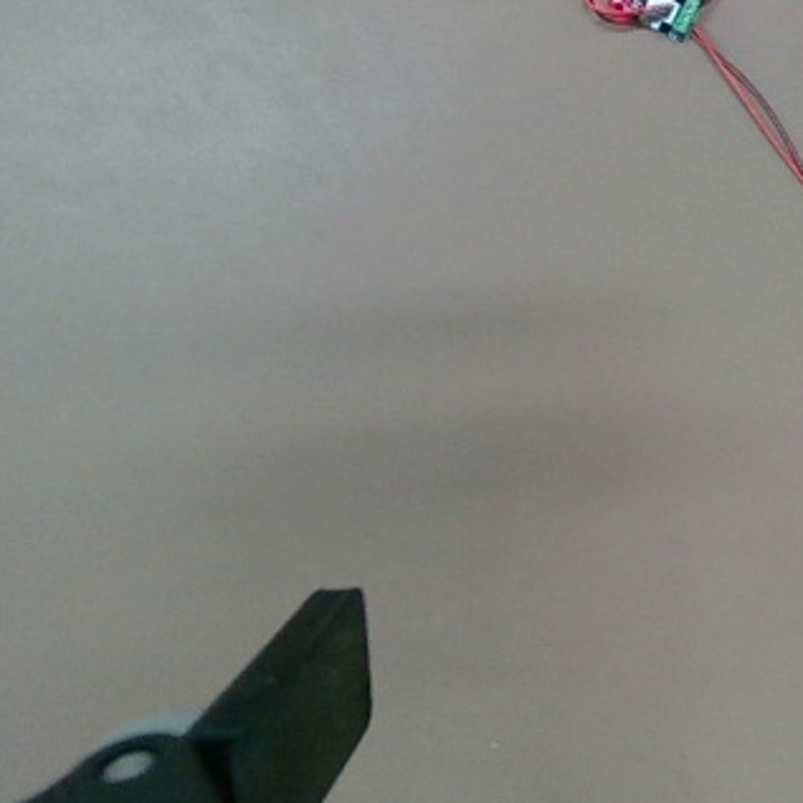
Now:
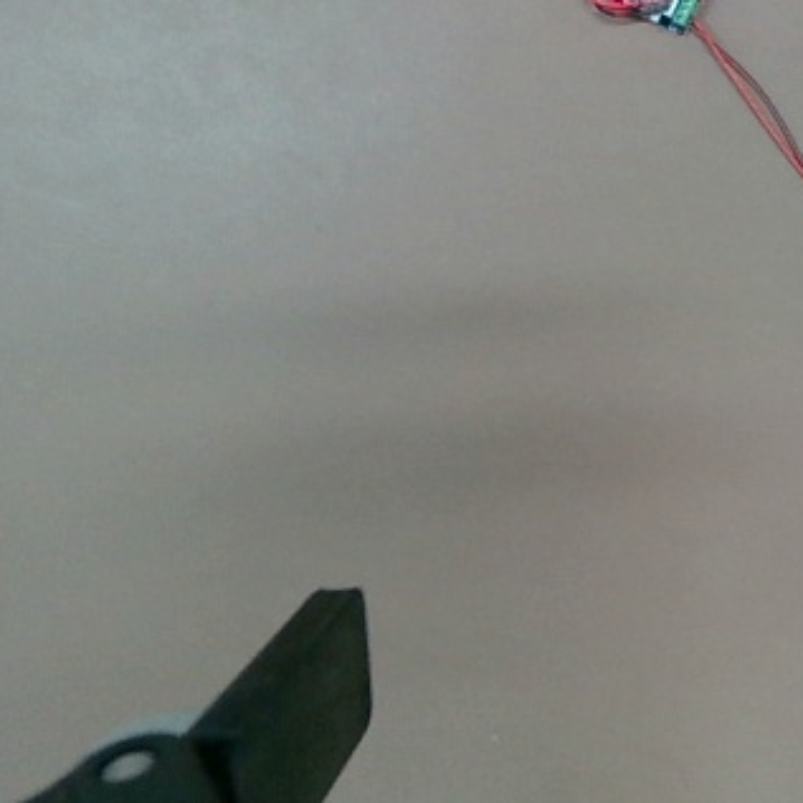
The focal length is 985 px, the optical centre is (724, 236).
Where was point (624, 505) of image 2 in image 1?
[624, 511]
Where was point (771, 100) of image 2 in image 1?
[771, 106]
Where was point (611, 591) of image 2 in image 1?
[611, 597]
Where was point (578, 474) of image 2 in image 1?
[578, 481]
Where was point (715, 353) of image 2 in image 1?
[715, 359]
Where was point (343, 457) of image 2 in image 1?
[343, 463]
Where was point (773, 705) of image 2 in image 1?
[774, 712]
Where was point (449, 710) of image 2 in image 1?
[449, 717]
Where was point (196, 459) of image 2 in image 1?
[196, 465]
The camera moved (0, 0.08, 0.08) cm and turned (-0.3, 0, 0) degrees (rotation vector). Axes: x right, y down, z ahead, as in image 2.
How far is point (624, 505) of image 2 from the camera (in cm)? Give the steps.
Match in image 1: (624, 511)
Lens distortion: small
Corrected for the turn = (624, 511) rotated by (0.3, 0, 0) degrees = (624, 505)
Parallax in x = 624 - 624 = 0 px, too small to triangulate
Depth ~ 60.4 cm
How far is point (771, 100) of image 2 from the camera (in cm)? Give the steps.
Match in image 1: (771, 106)
Lens distortion: small
Corrected for the turn = (771, 106) rotated by (0.3, 0, 0) degrees = (771, 101)
Parallax in y = 101 - 100 = 1 px, too small to triangulate
Depth ~ 56.9 cm
